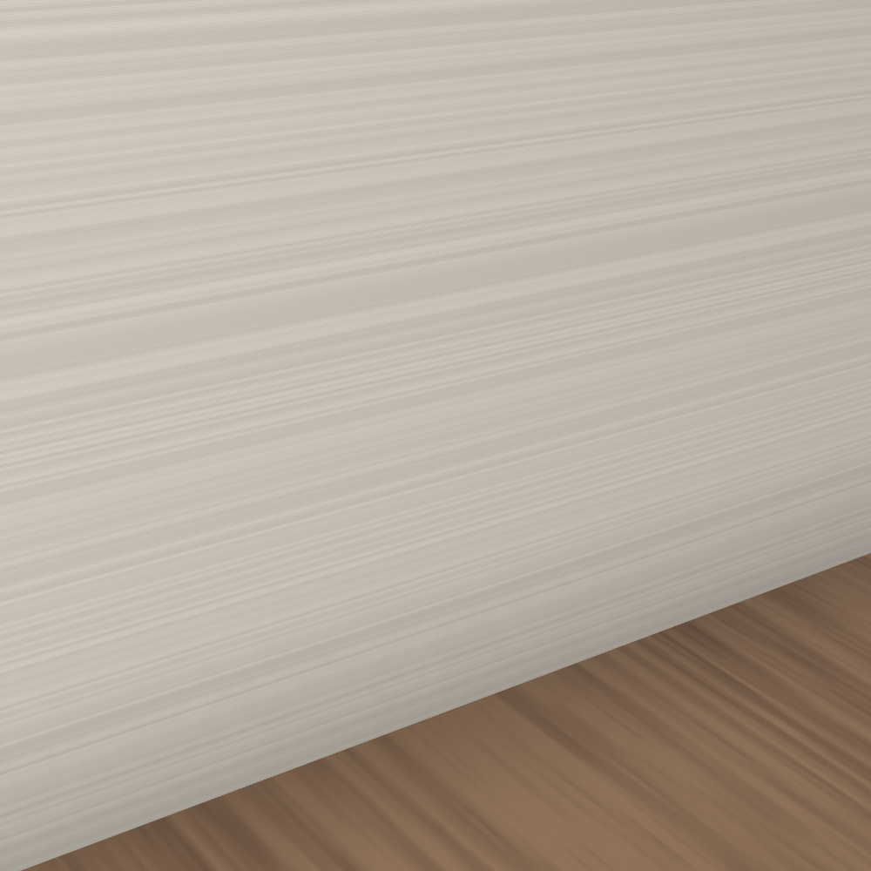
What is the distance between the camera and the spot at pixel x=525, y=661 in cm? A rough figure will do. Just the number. 34
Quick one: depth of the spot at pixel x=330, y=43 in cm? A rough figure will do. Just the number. 27
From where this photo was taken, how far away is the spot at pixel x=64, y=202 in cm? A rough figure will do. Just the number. 25
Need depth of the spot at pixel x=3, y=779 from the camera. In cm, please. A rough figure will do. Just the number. 27
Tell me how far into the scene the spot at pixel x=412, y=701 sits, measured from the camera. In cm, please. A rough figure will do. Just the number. 33
